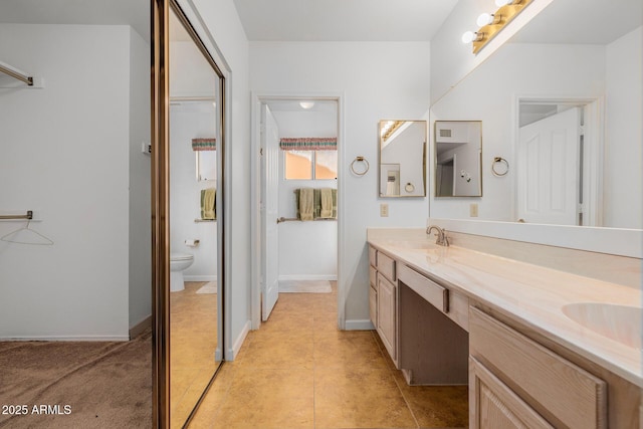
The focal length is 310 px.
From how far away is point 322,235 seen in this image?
4328mm

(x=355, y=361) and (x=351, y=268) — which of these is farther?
(x=351, y=268)

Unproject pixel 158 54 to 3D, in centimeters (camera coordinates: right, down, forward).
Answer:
(-64, -63, 120)

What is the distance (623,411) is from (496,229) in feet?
4.18

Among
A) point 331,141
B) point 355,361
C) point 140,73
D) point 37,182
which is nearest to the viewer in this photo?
point 37,182

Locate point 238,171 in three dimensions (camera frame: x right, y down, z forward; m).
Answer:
(-0.61, -0.32, 2.24)

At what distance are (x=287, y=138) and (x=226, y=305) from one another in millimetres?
2808

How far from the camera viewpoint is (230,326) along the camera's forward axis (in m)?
2.05

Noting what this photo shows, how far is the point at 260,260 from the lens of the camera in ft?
9.02

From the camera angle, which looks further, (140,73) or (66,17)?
(140,73)

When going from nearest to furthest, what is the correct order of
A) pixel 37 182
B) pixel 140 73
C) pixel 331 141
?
pixel 37 182 < pixel 140 73 < pixel 331 141

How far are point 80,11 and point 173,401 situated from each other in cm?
150

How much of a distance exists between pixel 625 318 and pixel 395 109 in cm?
217

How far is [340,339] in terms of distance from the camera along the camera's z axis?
2.43 metres

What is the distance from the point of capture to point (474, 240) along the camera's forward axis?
1.90 metres

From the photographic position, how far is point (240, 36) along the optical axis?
7.65 feet

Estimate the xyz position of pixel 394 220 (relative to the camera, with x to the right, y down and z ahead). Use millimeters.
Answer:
(622, 51, 2605)

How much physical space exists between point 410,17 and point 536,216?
1746mm

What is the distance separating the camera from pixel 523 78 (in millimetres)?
1457

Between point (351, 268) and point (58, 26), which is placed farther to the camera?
point (351, 268)

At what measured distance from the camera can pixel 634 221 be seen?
0.98 meters

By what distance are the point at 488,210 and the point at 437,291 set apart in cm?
85

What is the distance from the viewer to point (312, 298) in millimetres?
3473
